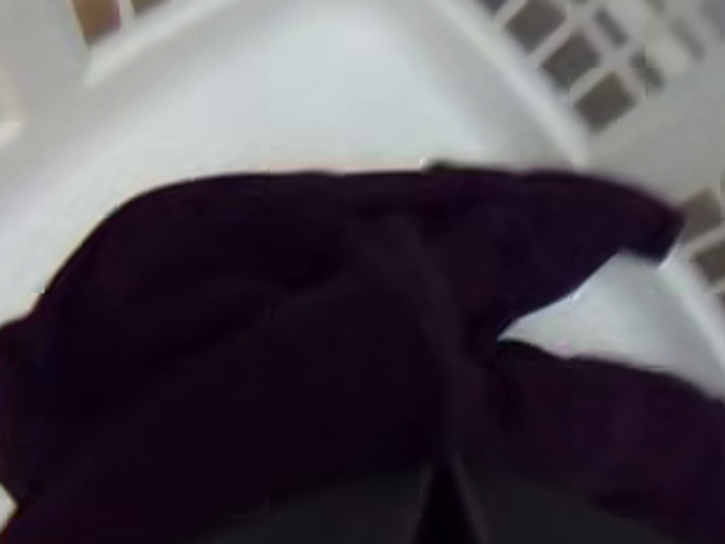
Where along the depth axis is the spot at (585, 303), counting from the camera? 312 millimetres
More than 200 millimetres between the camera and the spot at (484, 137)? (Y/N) Y
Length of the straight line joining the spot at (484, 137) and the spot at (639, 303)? 92 millimetres
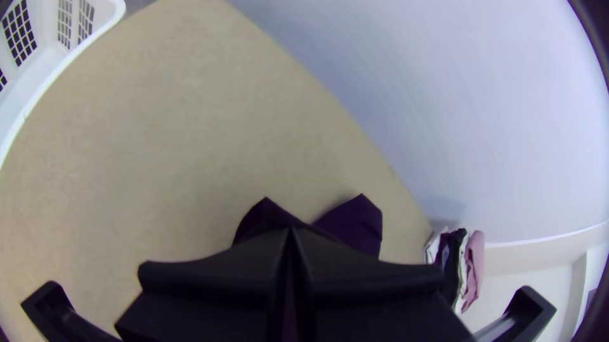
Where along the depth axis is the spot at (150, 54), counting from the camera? 209 millimetres
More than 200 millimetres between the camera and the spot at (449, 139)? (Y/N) Y
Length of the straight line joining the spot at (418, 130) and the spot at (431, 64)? 190 millimetres
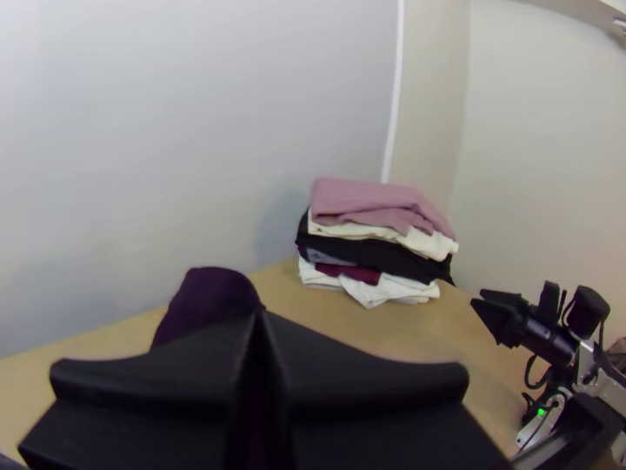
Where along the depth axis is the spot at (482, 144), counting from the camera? 1564 millimetres
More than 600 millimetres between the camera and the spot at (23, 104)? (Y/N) N
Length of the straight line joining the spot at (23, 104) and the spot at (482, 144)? 2006 millimetres
